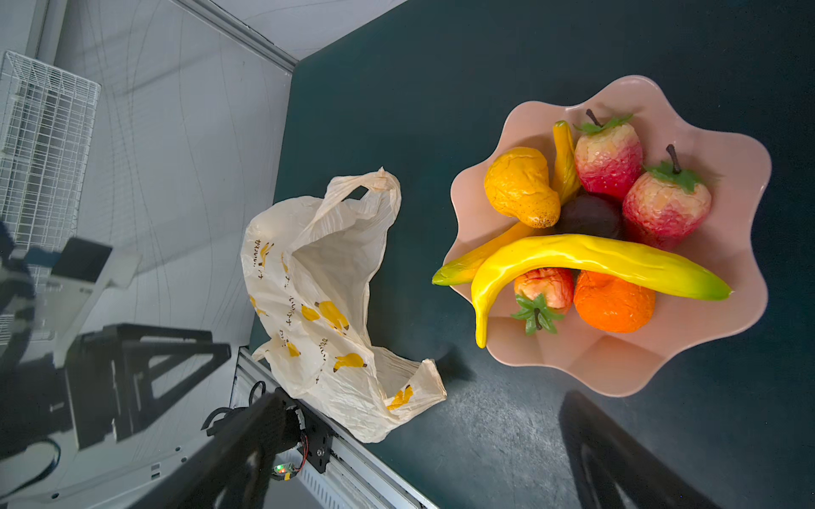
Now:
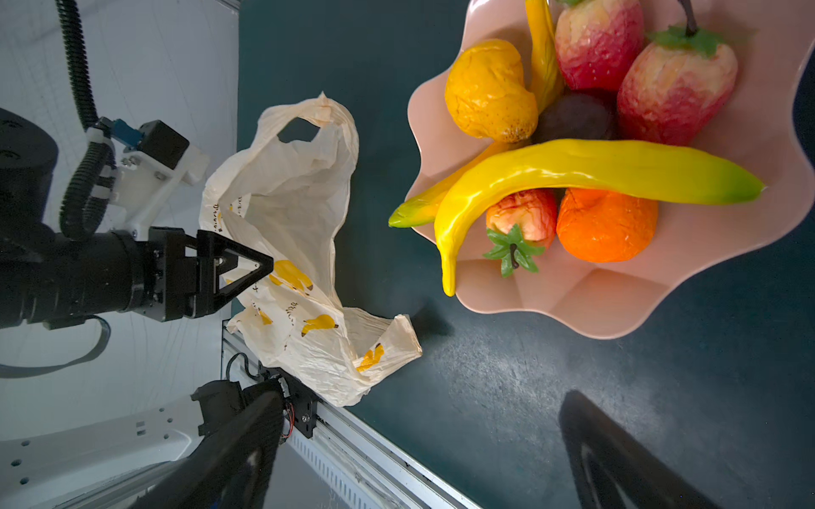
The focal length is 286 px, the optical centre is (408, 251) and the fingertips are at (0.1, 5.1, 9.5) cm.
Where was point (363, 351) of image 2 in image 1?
[392, 391]
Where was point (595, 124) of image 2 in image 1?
[606, 223]
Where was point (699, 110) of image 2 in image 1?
[684, 226]
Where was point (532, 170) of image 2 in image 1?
[557, 254]
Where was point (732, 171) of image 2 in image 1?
[708, 277]
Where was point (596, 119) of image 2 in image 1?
[606, 219]
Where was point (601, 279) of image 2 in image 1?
[610, 345]
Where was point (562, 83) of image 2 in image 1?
[578, 183]
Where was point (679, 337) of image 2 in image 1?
[675, 400]
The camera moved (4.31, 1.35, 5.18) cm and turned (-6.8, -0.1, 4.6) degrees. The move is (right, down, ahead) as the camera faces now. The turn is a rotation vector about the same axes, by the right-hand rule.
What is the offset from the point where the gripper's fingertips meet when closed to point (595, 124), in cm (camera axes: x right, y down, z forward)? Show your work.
In image 1: (606, 223)
Lens distortion: small, but non-square pixels can throw off triangulation
Depth: about 19.0 cm
Right of the camera: about 12.4 cm
Down from the camera: about -7.9 cm
From the fingertips = (right, down, depth) - fingertips = (12.4, -7.9, 19.0) - (0.1, 5.1, 9.5) = (12.3, -13.0, 9.5) cm
Between the fingers? no
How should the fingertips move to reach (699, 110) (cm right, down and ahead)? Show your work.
In image 1: (684, 226)
Lens distortion: small, but non-square pixels can throw off triangulation
Depth: about 15.9 cm
Right of the camera: about 16.2 cm
Down from the camera: about -7.3 cm
From the fingertips = (right, down, depth) - fingertips = (16.2, -7.3, 15.9) - (0.1, 5.1, 9.5) = (16.1, -12.4, 6.4) cm
Between the fingers? no
